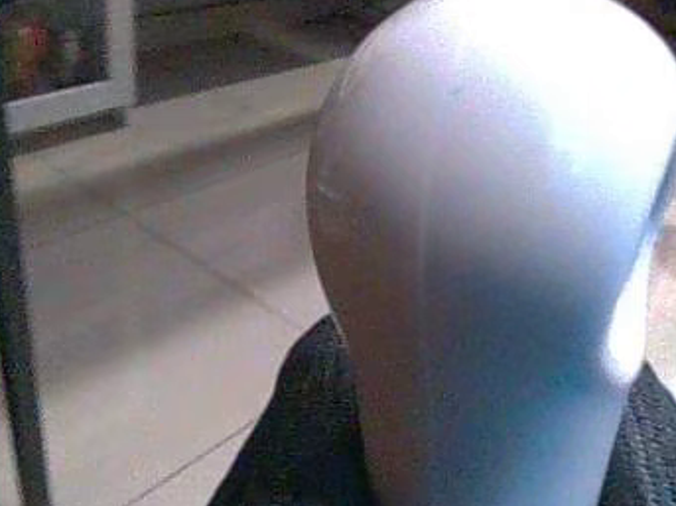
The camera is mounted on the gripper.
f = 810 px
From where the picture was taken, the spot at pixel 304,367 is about 7.1 cm away.
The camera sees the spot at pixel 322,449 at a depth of 6.3 cm.
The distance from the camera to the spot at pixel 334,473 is 6.2 cm.
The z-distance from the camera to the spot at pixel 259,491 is 6.2 cm.
